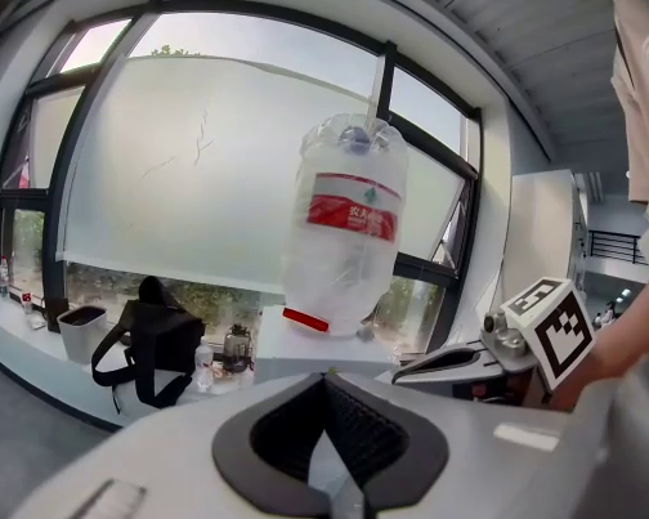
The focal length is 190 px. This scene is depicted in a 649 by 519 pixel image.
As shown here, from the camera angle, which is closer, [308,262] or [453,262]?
[308,262]

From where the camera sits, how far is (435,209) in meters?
1.277

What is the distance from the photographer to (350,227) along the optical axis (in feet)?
1.131

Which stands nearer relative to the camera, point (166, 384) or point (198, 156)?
point (166, 384)

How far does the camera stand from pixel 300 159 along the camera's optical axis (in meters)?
0.961

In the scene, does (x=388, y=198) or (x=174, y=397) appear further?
(x=174, y=397)

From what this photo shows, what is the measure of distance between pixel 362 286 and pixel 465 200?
1.477m

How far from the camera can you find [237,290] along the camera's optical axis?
0.949 m

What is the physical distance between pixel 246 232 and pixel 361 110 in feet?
3.226

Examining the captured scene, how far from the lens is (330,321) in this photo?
1.212 ft

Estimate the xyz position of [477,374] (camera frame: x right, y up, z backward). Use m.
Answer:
(0.127, -0.092, -0.119)

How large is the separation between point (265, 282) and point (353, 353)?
715mm

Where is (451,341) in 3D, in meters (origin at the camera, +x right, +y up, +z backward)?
(0.958, -0.600, -1.221)

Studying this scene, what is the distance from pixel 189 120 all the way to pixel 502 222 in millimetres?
1955

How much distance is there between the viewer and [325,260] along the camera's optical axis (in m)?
0.349

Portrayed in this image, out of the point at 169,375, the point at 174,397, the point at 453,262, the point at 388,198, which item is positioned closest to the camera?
the point at 388,198

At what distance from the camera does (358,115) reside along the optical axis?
1.158 ft

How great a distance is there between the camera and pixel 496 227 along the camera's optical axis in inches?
42.97

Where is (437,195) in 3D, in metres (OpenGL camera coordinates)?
(0.801, 0.477, -1.265)

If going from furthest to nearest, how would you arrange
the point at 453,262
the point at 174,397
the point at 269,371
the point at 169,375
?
the point at 453,262
the point at 169,375
the point at 174,397
the point at 269,371

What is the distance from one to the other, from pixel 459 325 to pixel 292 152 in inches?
61.44

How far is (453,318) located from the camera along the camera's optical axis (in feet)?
4.132

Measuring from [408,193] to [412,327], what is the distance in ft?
3.165
